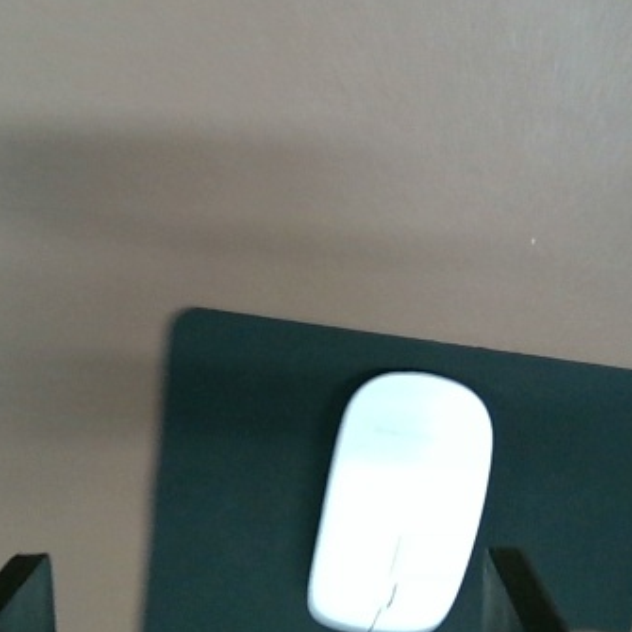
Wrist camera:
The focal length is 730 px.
What's the depth of the mouse seen at (400, 504) in this frame in millimeters? Tell me briefly. -> The mouse seen at (400, 504) sits 273 millimeters from the camera.
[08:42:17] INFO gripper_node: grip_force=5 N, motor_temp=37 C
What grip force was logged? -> 5 N
Looking at the image, is the mouse seen at (400, 504) situated on the gripper's left or right? Answer in a sentence. -> To grasp the mouse seen at (400, 504), the jaws have to slide right.
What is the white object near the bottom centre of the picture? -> A computer mouse
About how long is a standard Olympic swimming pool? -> 50 metres
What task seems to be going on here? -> The gripper seems to be reaching for the item in front of it, perhaps to pick it up or move it.
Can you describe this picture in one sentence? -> A white computer mouse rests on a dark mouse pad on a plain brownish-grey surface, with gripper tips showing at the bottom edge.
